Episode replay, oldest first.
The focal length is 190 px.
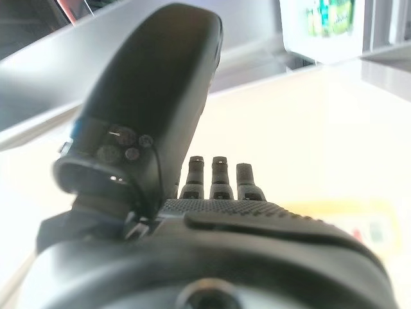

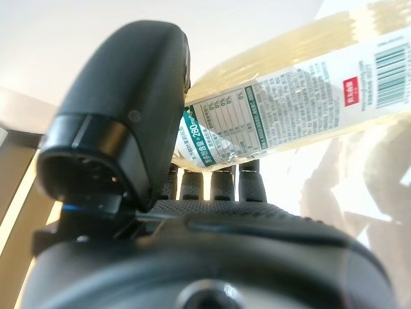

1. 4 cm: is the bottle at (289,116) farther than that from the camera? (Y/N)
Y
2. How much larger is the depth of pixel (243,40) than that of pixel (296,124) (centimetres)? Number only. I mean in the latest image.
19.6
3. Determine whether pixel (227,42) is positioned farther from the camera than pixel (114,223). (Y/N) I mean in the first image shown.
Y
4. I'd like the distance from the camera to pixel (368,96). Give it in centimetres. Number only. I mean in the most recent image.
8.5
